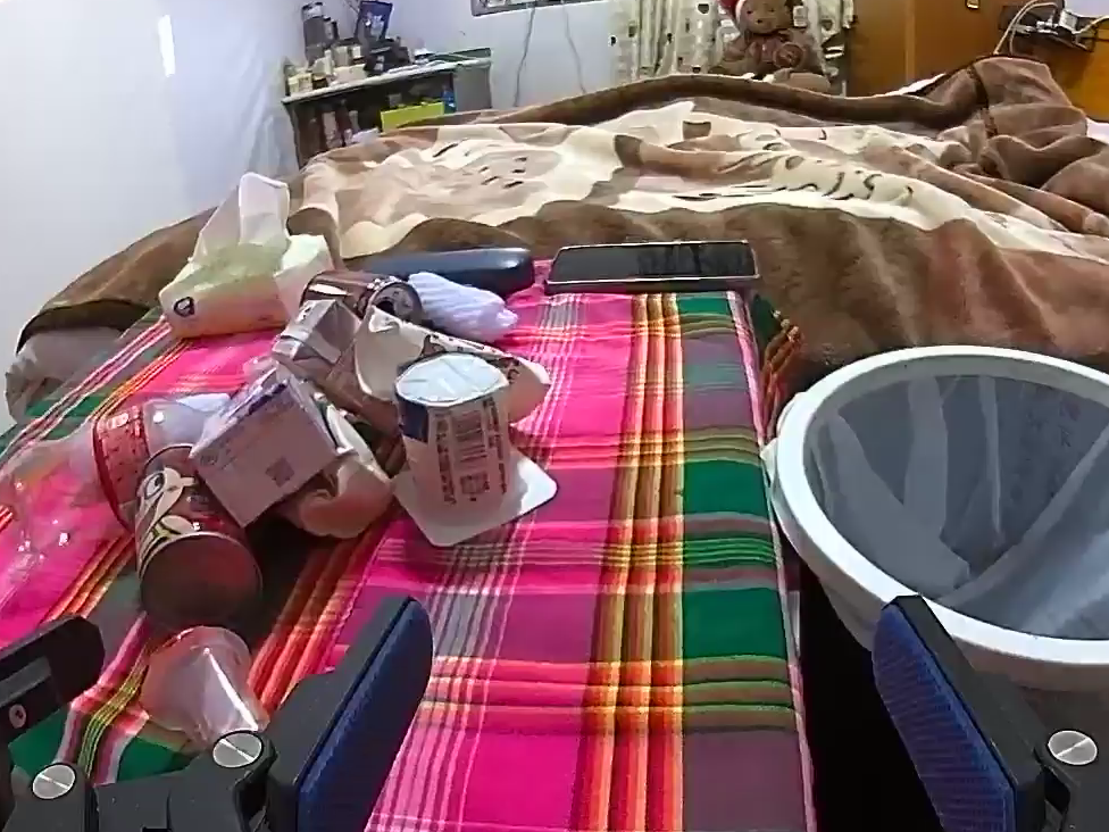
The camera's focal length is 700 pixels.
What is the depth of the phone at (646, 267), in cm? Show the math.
Actual span: about 15.6 cm
Edges: (548, 267), (756, 268)
Apparent span = sqrt((756 - 548)^2 + (268 - 267)^2) = 208 px
Distance from the camera = focal length * actual span / apparent span = 700 * 15.6 / 208 = 52.5 cm
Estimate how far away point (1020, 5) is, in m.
1.595
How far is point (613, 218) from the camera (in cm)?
71.8
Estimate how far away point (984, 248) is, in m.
0.681
